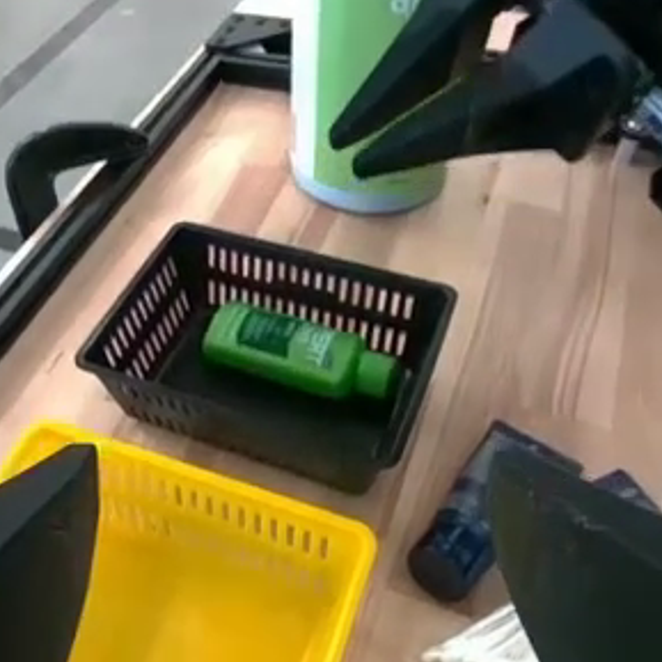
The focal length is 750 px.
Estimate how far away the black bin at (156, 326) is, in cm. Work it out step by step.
Actual size ~ 11.2 cm
Edges: (226, 451), (292, 248)
Size in pixels = sqrt((292 - 226)**2 + (451 - 248)**2) = 213 px
Distance = focal length * actual size / size in pixels = 750 * 11.2 / 213 = 39.4 cm
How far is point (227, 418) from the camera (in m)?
0.33
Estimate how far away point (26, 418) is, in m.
0.40
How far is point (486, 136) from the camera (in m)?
0.24
